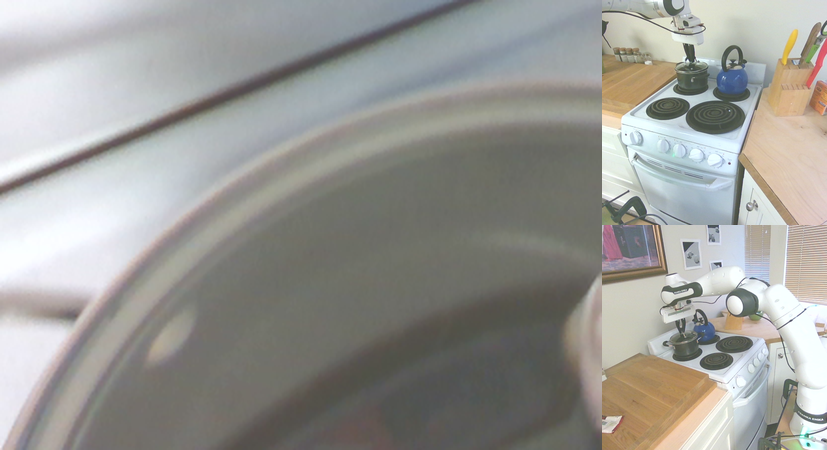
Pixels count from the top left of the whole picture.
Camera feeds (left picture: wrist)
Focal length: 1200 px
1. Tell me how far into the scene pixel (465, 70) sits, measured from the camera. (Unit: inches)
11.3 inches
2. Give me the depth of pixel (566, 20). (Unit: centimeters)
29.0 centimeters
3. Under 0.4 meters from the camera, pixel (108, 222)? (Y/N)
Y
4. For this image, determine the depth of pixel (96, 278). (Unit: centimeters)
27.5 centimeters
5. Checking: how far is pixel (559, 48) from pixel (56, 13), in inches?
5.1 inches
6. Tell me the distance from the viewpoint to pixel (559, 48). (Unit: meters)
0.289 meters
